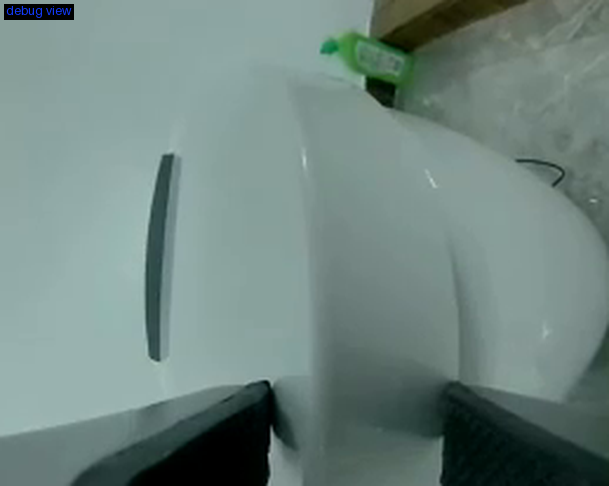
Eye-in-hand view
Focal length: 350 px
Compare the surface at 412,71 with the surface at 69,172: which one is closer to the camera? The surface at 69,172, it seems.
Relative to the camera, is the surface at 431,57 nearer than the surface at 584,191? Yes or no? no
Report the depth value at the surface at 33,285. The surface at 33,285 sits about 62.4 centimeters away.
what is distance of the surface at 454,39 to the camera About 64.5 centimeters.
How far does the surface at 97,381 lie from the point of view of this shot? I'd estimate 68.8 centimeters.
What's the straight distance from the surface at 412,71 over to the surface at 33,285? About 94.6 centimeters, straight-line.
